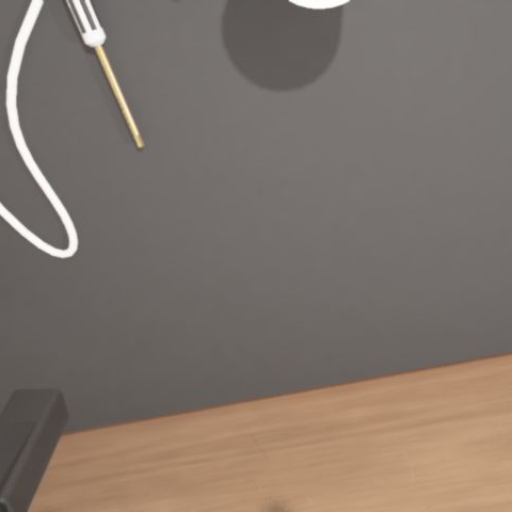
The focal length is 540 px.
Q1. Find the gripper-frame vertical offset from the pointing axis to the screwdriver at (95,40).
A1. up by 19 mm

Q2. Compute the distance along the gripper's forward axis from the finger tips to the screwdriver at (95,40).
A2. 324 mm

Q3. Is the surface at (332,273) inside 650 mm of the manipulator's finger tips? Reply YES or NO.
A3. YES

